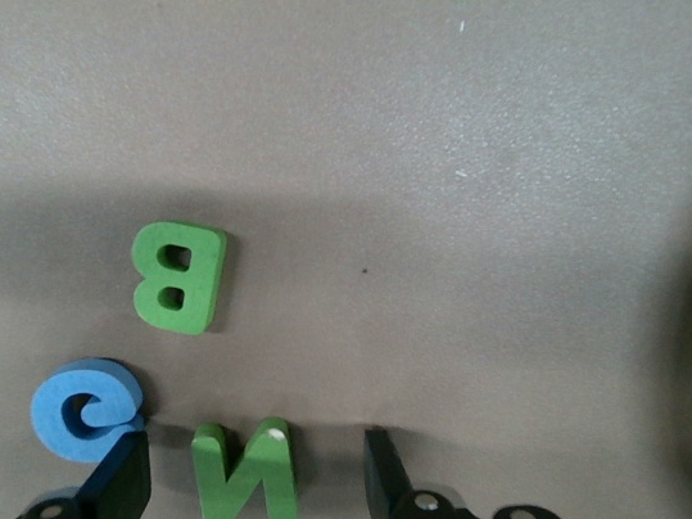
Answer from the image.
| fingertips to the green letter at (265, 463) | 0.017 meters |
